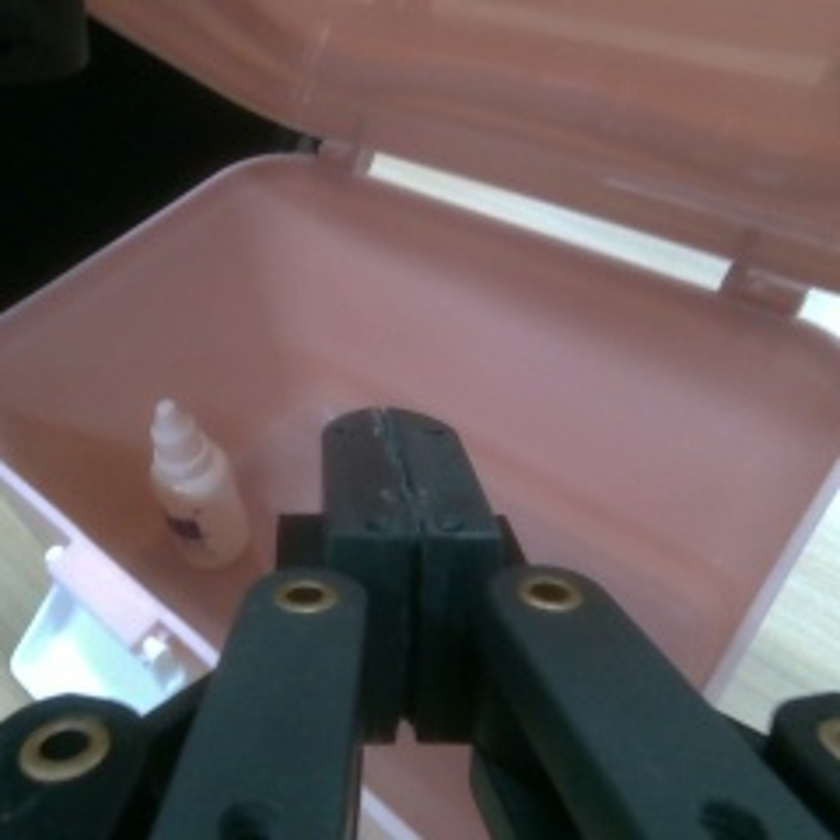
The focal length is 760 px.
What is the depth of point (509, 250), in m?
0.237
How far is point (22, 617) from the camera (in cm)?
31.5
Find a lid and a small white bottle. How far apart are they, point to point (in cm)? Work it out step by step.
Lid: at (806, 131), depth ≈ 17.4 cm
Small white bottle: at (194, 484), depth ≈ 27.6 cm
Offset across the image ≈ 18.1 cm
Depth offset = 27.6 - 17.4 = 10.2 cm
Total distance = √(offset across the image² + depth offset²) = √(18.1² + 10.2²) = 20.8 cm
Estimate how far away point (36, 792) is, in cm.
5.2
